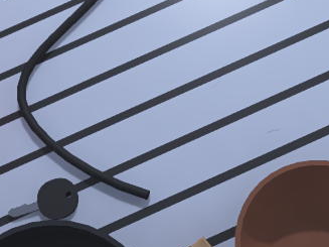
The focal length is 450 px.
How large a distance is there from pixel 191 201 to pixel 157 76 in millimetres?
93

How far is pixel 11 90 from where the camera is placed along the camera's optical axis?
333 millimetres

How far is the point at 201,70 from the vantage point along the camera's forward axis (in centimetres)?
32.2

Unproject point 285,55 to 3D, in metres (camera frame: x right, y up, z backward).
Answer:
(0.084, 0.047, -0.319)

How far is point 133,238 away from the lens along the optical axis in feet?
0.935

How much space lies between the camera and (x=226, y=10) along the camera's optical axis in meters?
0.337

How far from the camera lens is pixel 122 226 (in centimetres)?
28.8

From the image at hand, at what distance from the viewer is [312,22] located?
326 millimetres

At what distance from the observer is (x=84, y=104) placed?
32.2 centimetres

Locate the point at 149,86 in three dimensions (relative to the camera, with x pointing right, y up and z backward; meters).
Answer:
(-0.011, 0.026, -0.322)

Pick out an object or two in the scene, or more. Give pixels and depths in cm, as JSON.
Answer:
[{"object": "key", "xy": [51, 201], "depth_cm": 29.6}]

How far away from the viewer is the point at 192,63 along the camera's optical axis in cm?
32.5
